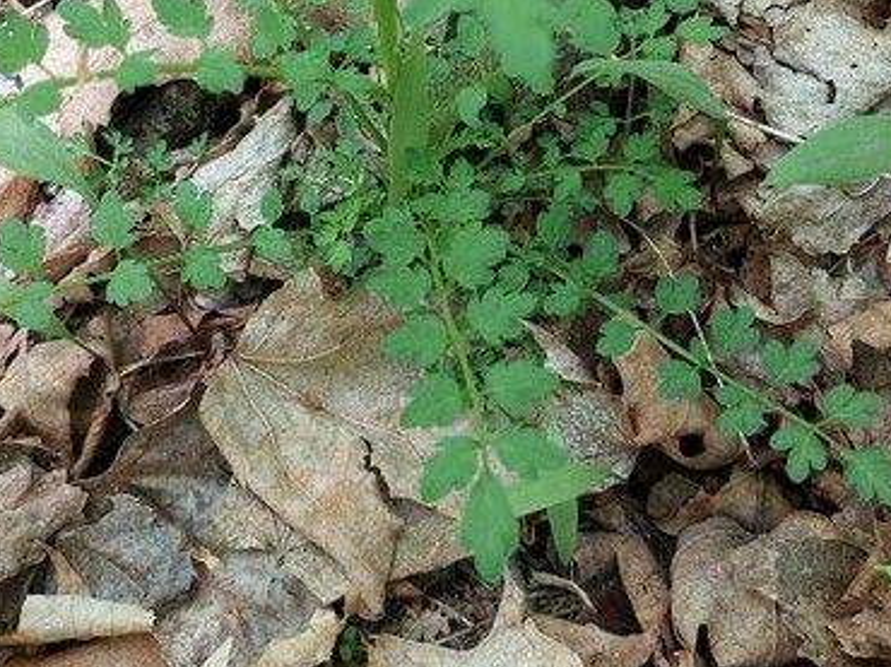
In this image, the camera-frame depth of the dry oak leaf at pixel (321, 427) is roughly 38.9cm.
